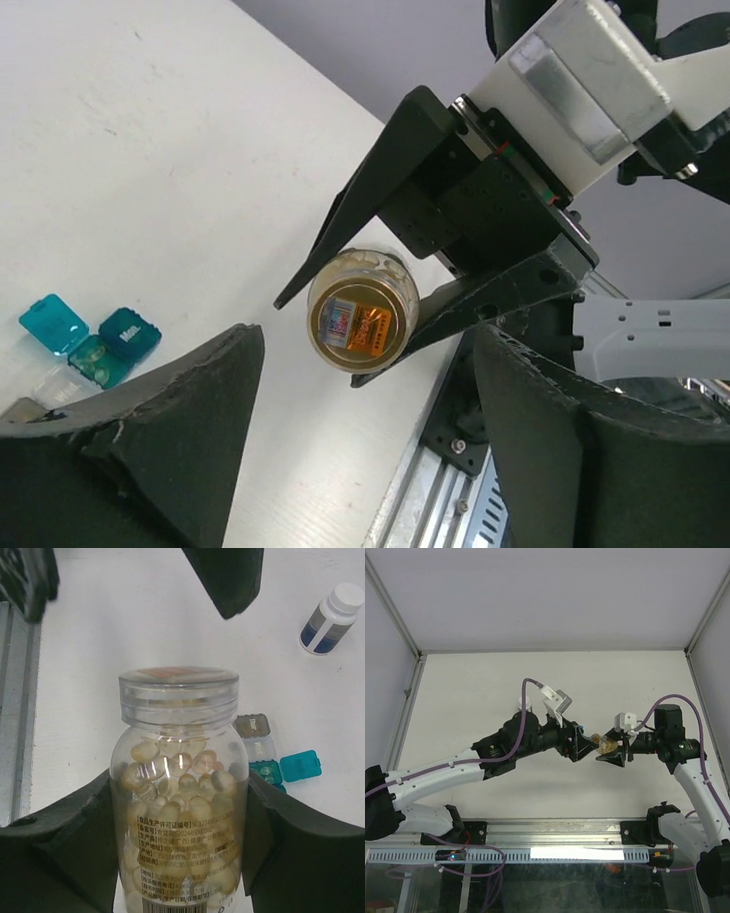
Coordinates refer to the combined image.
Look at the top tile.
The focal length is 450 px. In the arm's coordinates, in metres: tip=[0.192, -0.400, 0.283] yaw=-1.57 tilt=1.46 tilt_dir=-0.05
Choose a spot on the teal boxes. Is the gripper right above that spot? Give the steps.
Teal boxes: pixel (129, 334)
Going straight down, the gripper lands at: (329, 365)
Offset right in the image ≈ -0.087 m
Offset up in the image ≈ 0.080 m
Image right, in the arm's axes = (cos(yaw), sin(yaw)) = (cos(-1.57), sin(-1.57)) = (0.001, -1.000)
Image up, in the arm's axes = (-sin(yaw), cos(yaw)) = (1.000, 0.001)
Move = offset right × image right + offset up × image up = -0.087 × (0.001, -1.000) + 0.080 × (1.000, 0.001) = (0.080, 0.087) m
Goal = tip + move = (0.192, -0.400) + (0.080, 0.087) = (0.272, -0.313) m
Distance to move = √(0.080² + 0.087²) = 0.118 m
Lined up (within 0.02 m)? 0.118 ≥ 0.02, so no
